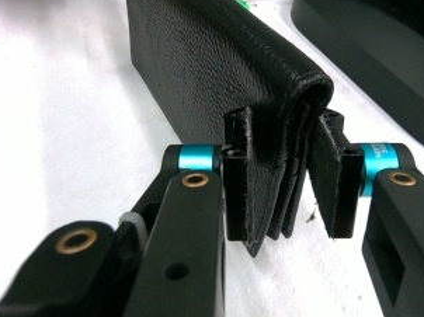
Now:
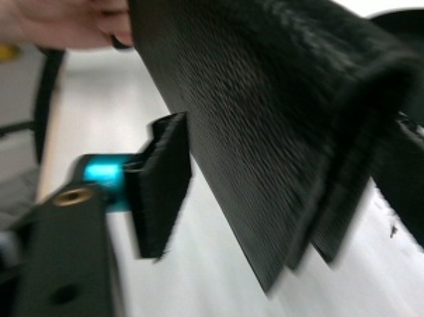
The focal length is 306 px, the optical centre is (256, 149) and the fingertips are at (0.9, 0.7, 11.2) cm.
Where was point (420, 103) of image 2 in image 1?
[348, 50]
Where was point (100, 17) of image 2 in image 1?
out of view
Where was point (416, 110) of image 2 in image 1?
[344, 57]
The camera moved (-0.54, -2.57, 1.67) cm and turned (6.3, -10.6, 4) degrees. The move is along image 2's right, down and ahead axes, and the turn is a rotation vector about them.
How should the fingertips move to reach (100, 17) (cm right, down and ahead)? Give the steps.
Match in image 1: out of view, so can't triangulate
Estimated depth ≈ 25.0 cm
Right of the camera ≈ -12.9 cm
Down from the camera ≈ -10.9 cm
From the fingertips = (right, down, depth) - fingertips = (-12.9, -10.9, 25.0) - (0.9, 0.7, 11.2) = (-13.8, -11.6, 13.8) cm
Would closing now pinch that exact spot? no
